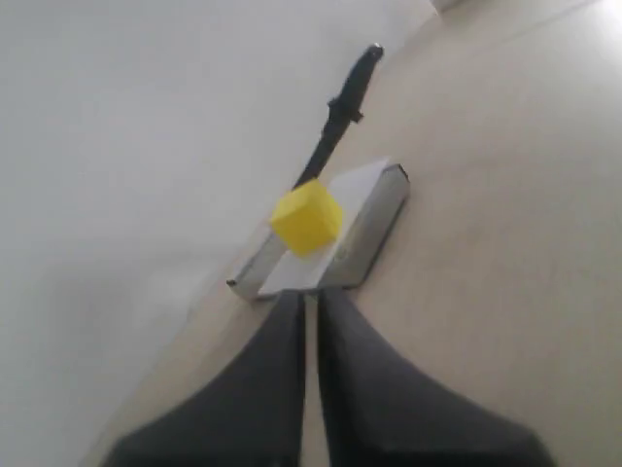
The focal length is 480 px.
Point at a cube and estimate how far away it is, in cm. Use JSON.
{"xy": [307, 216], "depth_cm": 54.7}
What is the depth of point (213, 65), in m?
0.870
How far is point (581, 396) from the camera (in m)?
0.280
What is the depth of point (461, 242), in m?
0.464
